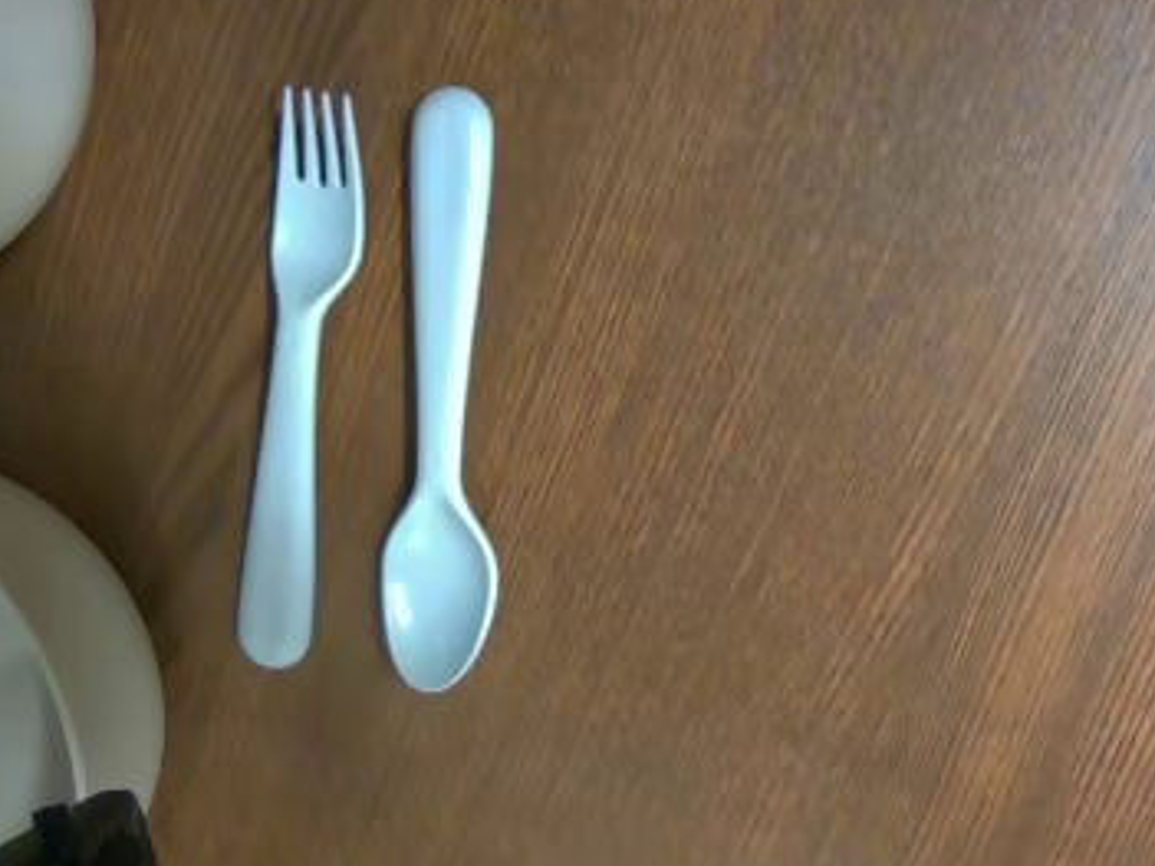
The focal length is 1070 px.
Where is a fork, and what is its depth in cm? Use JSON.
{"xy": [317, 245], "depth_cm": 28.8}
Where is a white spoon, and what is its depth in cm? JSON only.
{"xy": [439, 574], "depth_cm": 29.6}
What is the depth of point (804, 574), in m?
0.29
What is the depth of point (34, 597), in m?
0.26
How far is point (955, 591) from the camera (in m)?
0.29
